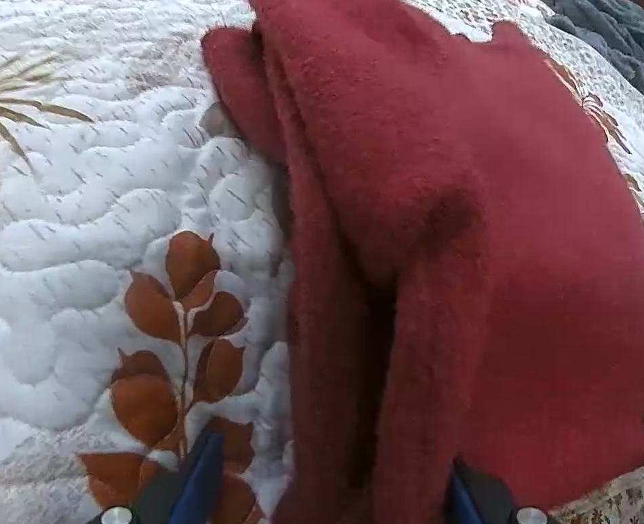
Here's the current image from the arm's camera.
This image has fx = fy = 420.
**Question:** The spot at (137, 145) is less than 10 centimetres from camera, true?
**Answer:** No.

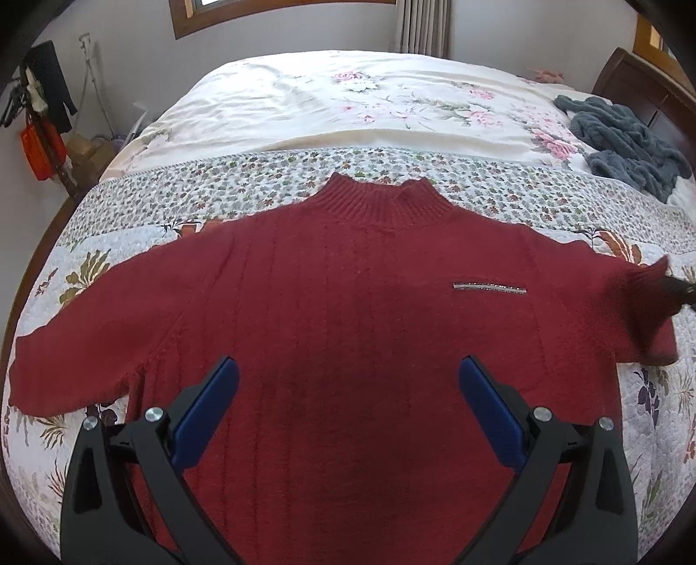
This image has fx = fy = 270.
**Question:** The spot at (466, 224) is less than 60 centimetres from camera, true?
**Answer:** Yes.

